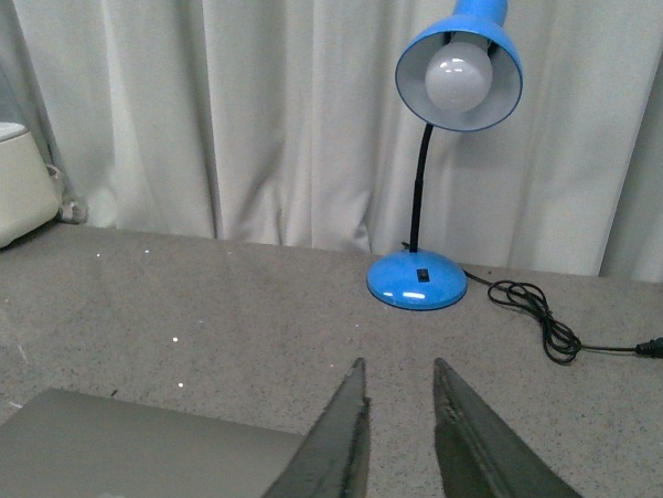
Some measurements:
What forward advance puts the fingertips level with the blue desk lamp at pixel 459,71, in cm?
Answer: 34.6 centimeters.
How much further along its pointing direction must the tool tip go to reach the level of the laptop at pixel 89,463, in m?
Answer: 0.164 meters.
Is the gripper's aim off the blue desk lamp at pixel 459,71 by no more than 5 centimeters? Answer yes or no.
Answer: No.
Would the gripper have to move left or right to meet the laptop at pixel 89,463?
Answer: Left.
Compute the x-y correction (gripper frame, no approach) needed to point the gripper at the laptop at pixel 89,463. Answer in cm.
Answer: Left: 23.5 centimeters, down: 26.0 centimeters.
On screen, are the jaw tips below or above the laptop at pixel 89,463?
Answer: Above.
